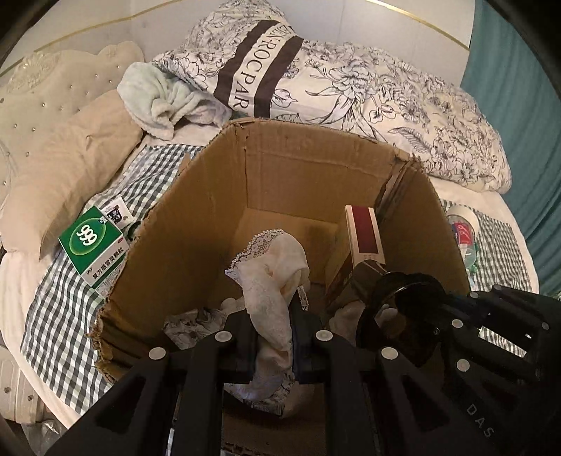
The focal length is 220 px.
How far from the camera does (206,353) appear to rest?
2.66 inches

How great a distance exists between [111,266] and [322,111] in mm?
452

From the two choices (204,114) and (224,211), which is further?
(204,114)

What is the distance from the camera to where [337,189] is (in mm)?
267

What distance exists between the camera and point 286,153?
243 mm

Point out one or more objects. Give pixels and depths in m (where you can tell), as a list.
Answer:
- floral quilt [385, 98]: 0.367 m
- open cardboard box [301, 168]: 0.257 m
- cream lace-edged cloth [276, 274]

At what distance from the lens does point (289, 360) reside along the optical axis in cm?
8.5

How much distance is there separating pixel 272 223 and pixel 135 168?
13.35 inches

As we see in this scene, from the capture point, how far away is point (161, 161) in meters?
0.404

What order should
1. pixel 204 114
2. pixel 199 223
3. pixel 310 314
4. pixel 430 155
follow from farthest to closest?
pixel 204 114
pixel 430 155
pixel 199 223
pixel 310 314

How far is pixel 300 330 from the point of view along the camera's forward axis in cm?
8.3

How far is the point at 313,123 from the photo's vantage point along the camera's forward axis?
1.314 feet

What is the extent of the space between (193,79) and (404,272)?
1.789 ft

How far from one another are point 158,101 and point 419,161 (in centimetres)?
57.3

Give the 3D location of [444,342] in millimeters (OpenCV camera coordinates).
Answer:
(83, 49, 70)

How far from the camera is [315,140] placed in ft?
0.728

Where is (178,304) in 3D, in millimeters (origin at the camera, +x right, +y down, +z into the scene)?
(-81, 56, 171)

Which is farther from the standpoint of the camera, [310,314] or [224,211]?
[224,211]
